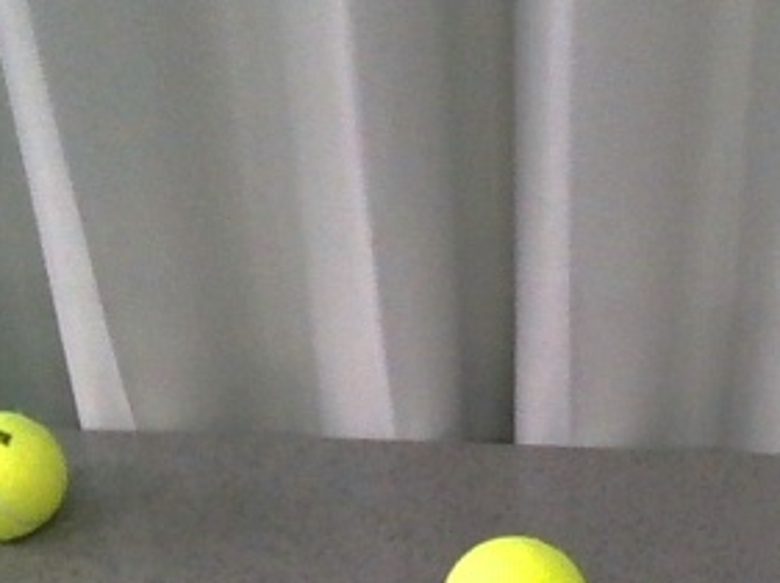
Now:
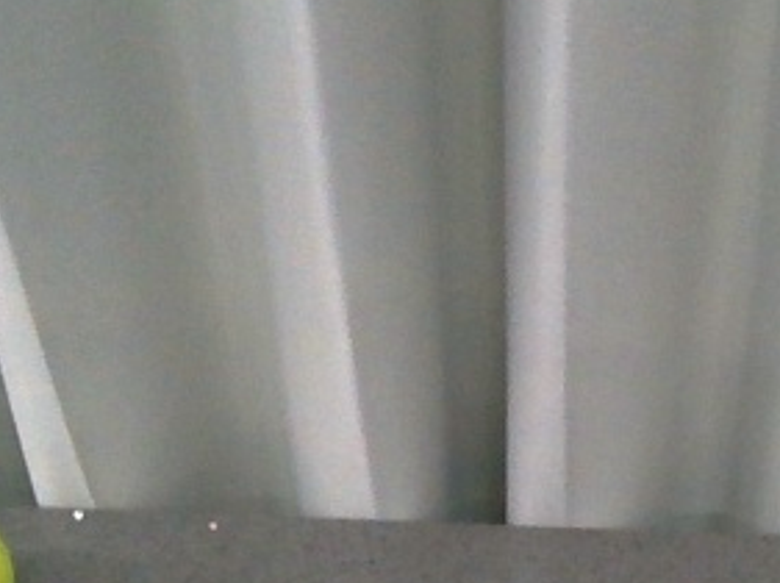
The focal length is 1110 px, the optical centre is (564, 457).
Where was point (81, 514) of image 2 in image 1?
[124, 435]
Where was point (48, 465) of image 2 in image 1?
[94, 392]
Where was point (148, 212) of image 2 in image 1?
[191, 148]
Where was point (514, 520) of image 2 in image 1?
[522, 440]
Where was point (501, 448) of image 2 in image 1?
[510, 375]
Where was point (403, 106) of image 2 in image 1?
[425, 46]
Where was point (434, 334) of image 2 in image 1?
[450, 262]
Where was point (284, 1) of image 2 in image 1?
out of view
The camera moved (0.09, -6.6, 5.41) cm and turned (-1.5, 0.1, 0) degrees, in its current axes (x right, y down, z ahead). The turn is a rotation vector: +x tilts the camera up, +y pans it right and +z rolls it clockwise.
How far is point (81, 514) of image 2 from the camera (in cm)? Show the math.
In image 1: (124, 435)
Lens distortion: small
With the camera's turn undone = (124, 435) rotated by (1.5, -0.1, 0) degrees = (121, 406)
Shift in y = 406 - 514 = -108 px
Pixels from centre = 406 - 457 = -51 px
Depth = (focal length * move down - pixels from centre * move ahead) / shift = (1110 * (-6.6) - (-51) * 5.41) / (-108) = (-7326 - (-275.91)) / (-108) = -7050.09 / (-108) = 65.3 cm
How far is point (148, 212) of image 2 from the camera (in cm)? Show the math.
In image 1: (191, 148)
Lens distortion: small
With the camera's turn undone = (191, 148) rotated by (1.5, -0.1, 0) degrees = (186, 116)
Shift in y = 116 - 212 = -96 px
Pixels from centre = 116 - 457 = -341 px
Depth = (focal length * move down - pixels from centre * move ahead) / shift = (1110 * (-6.6) - (-341) * 5.41) / (-96) = (-7326 - (-1844.81)) / (-96) = -5481.19 / (-96) = 57.1 cm
